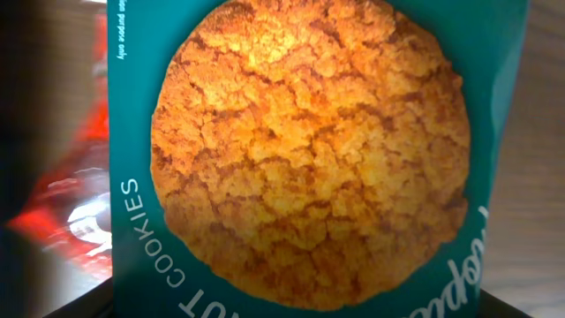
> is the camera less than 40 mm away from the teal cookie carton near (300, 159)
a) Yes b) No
b) No
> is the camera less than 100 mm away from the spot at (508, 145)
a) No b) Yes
a) No
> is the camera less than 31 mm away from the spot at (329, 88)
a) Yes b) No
b) No
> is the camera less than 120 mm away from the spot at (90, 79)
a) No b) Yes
a) No
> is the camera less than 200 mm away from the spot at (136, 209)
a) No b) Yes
b) Yes
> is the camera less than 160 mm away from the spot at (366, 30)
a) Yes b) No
a) Yes
